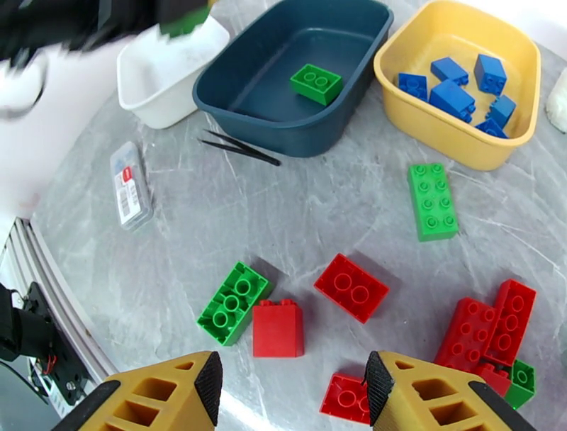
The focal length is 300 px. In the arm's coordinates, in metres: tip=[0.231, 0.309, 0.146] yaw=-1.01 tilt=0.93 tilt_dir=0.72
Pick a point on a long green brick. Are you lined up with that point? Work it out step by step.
Long green brick: pixel (433, 201)
Where the gripper would land if it went straight down: (332, 354)
Error right in the image: about 0.091 m
Error up in the image: about 0.112 m
Image right, in the arm's axes = (cos(yaw), sin(yaw)) = (cos(-1.01), sin(-1.01)) = (0.532, -0.847)
Image up, in the arm's axes = (-sin(yaw), cos(yaw)) = (0.847, 0.532)
Move = error right * image right + error up * image up = 0.091 * (0.532, -0.847) + 0.112 * (0.847, 0.532) = (0.143, -0.017) m
Goal = tip + move = (0.231, 0.309) + (0.143, -0.017) = (0.374, 0.292) m
Length of the move = sqrt(0.143^2 + (-0.017)^2) = 0.144 m
Lined up (within 0.02 m)? 0.144 >= 0.02, so no
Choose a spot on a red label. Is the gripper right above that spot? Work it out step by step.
Red label: pixel (127, 174)
Where the gripper would land if it went straight down: (332, 354)
Error right in the image: about -0.225 m
Error up in the image: about 0.189 m
Image right, in the arm's axes = (cos(yaw), sin(yaw)) = (cos(-1.01), sin(-1.01)) = (0.532, -0.847)
Image up, in the arm's axes = (-sin(yaw), cos(yaw)) = (0.847, 0.532)
Move = error right * image right + error up * image up = -0.225 * (0.532, -0.847) + 0.189 * (0.847, 0.532) = (0.040, 0.291) m
Goal = tip + move = (0.231, 0.309) + (0.040, 0.291) = (0.271, 0.600) m
Length of the move = sqrt(0.040^2 + 0.291^2) = 0.294 m
Lined up (within 0.02 m)? 0.294 >= 0.02, so no
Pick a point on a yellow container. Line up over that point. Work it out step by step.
Yellow container: pixel (396, 50)
Where the gripper would land if it went straight down: (332, 354)
Error right in the image: about 0.095 m
Error up in the image: about 0.269 m
Image right, in the arm's axes = (cos(yaw), sin(yaw)) = (cos(-1.01), sin(-1.01)) = (0.532, -0.847)
Image up, in the arm's axes = (-sin(yaw), cos(yaw)) = (0.847, 0.532)
Move = error right * image right + error up * image up = 0.095 * (0.532, -0.847) + 0.269 * (0.847, 0.532) = (0.278, 0.063) m
Goal = tip + move = (0.231, 0.309) + (0.278, 0.063) = (0.509, 0.372) m
Length of the move = sqrt(0.278^2 + 0.063^2) = 0.285 m
Lined up before moving (within 0.02 m)? 0.285 >= 0.02, so no
